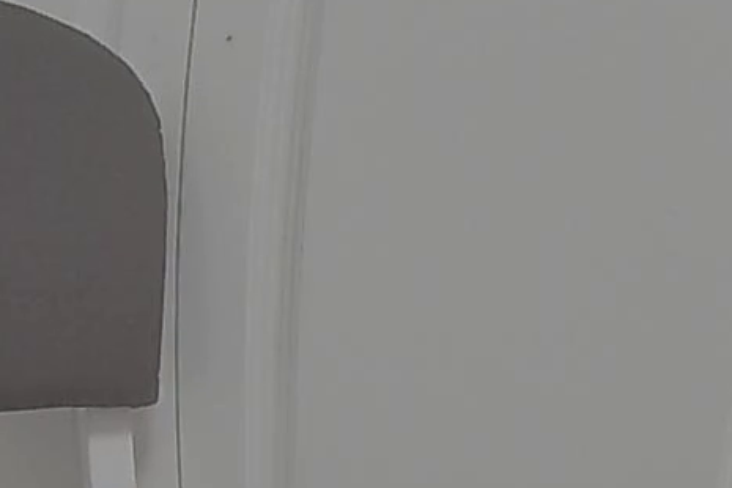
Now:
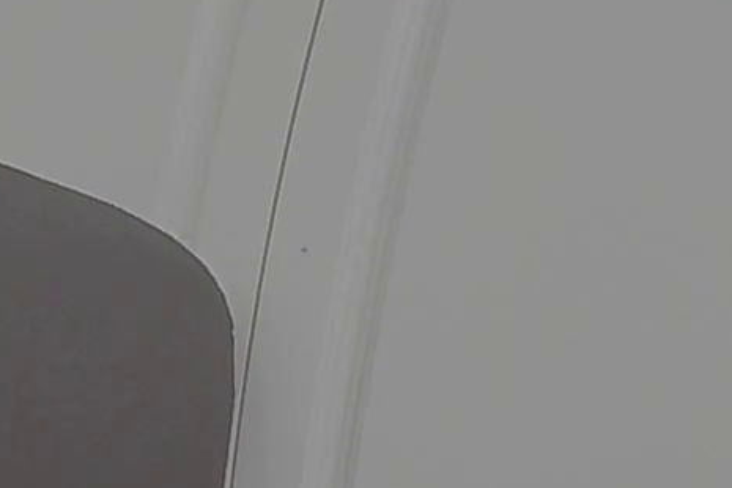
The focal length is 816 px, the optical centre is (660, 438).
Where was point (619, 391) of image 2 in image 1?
[573, 148]
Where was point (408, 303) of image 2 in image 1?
[343, 78]
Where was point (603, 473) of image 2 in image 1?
[563, 239]
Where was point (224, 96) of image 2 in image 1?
out of view
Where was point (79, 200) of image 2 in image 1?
out of view
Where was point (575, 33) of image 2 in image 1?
out of view
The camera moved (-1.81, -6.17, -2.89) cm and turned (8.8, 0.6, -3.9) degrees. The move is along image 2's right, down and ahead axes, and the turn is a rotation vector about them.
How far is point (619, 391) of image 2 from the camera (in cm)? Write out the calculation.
Same point in image 1: (573, 148)
Lens distortion: too large to triangulate
Depth by eye ≈ 45.2 cm
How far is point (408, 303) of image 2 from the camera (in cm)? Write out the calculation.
Same point in image 1: (343, 78)
Lens distortion: too large to triangulate
Depth by eye ≈ 44.0 cm
